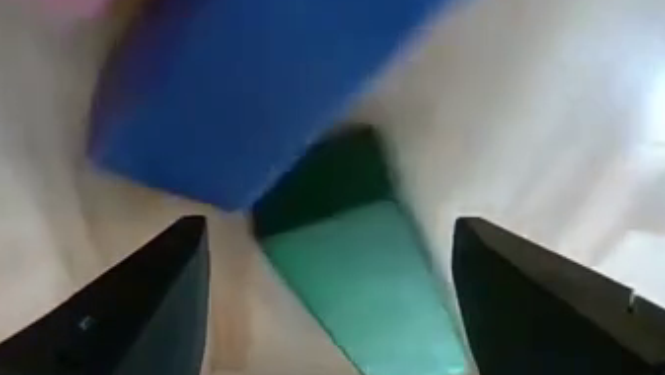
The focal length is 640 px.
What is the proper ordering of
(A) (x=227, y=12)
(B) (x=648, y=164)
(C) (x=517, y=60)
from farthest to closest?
(B) (x=648, y=164)
(C) (x=517, y=60)
(A) (x=227, y=12)

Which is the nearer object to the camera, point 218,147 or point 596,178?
point 218,147

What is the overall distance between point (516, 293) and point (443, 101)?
3.3cm

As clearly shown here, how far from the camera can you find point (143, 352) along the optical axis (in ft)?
0.223

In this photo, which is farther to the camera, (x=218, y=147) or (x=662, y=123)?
(x=662, y=123)

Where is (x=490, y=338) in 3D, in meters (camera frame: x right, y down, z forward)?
(0.022, 0.021, 0.096)

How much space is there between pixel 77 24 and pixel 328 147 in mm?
44

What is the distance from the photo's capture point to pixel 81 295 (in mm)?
74

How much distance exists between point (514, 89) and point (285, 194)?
0.133ft

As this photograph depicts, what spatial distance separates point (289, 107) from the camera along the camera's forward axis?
3.24 inches

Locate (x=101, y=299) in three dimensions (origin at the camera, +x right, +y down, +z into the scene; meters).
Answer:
(-0.027, 0.013, 0.073)

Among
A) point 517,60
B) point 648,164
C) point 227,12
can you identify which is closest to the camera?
point 227,12

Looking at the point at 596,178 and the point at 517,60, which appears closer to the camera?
the point at 517,60

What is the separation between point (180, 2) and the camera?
0.236ft

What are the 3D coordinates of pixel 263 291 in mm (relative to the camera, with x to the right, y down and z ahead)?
(-16, 23, 144)

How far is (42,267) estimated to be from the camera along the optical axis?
12.5cm

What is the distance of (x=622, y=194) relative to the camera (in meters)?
0.134

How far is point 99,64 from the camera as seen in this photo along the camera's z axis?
0.284 ft

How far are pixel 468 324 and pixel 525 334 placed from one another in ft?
0.060

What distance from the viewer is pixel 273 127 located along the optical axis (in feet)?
0.278

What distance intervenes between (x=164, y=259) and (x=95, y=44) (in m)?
0.031

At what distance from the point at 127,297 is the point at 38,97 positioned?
0.036m

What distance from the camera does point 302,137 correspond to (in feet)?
0.286
